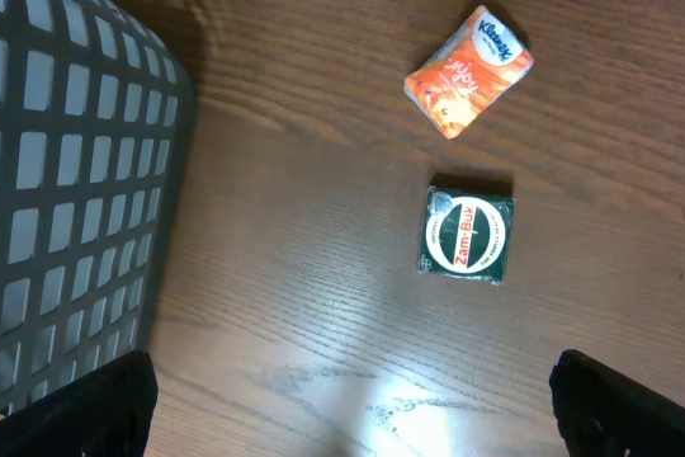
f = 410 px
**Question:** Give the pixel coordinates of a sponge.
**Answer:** There isn't a sponge in this view.

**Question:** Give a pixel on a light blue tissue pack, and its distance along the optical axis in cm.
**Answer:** This photo doesn't show any light blue tissue pack.

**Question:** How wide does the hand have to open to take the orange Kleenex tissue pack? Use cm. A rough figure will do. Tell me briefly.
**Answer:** Around 5 cm, I'd say.

